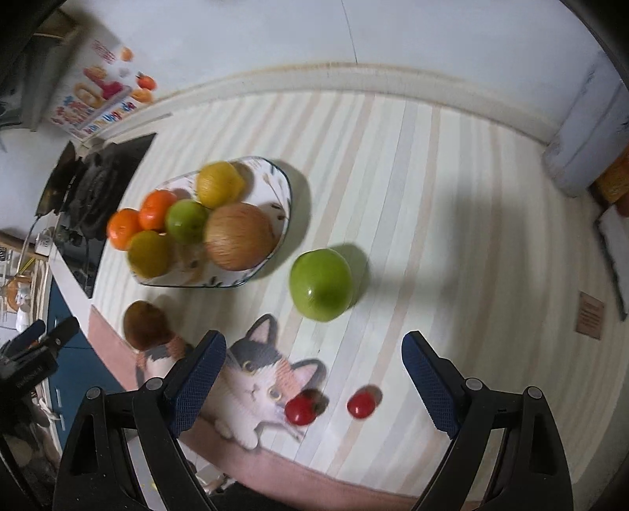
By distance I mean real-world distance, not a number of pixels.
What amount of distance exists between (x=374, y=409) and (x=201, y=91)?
57.0 cm

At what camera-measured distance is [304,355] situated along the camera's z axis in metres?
0.231

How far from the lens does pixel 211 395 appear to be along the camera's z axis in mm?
247

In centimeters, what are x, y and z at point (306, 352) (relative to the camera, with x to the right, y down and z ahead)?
(-0.6, 8.4, 23.1)

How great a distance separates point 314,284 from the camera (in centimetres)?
19.3

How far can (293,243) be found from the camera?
0.853ft

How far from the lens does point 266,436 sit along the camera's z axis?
22.0cm

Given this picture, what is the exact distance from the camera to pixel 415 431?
184 mm

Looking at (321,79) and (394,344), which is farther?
(321,79)

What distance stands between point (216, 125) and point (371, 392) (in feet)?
1.494

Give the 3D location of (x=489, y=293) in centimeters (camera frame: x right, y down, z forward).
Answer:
(17.5, 2.6, 19.4)

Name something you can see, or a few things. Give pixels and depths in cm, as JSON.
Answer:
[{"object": "green apple", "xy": [186, 221], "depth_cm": 24.5}, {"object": "cat mat", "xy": [255, 377], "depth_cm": 23.8}, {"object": "brown fruit", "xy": [146, 324], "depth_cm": 25.3}, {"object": "striped tabletop", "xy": [452, 220], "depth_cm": 21.9}, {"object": "brown apple", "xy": [239, 237], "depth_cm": 20.4}]

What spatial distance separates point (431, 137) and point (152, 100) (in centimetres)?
60.9

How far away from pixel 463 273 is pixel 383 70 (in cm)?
27.5

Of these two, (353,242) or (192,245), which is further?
(192,245)

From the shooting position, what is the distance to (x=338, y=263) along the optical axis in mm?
198

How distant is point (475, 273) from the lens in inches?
7.96

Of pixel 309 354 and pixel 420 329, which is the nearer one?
pixel 420 329
